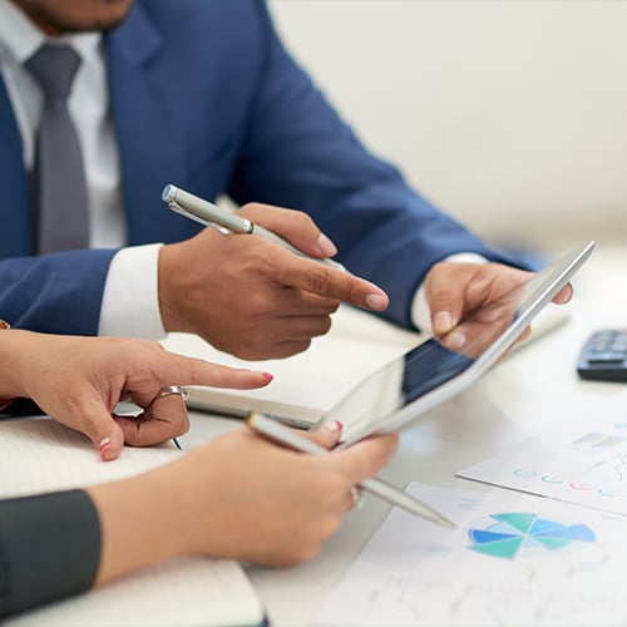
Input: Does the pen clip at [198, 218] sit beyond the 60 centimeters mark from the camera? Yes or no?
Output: Yes
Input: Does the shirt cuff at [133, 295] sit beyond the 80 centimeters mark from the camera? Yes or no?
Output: Yes
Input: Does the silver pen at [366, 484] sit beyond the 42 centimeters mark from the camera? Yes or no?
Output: Yes
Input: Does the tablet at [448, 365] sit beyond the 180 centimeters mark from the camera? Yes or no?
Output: No
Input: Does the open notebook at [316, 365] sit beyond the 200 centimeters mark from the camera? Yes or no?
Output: No
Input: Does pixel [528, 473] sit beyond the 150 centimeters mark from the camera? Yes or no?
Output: No
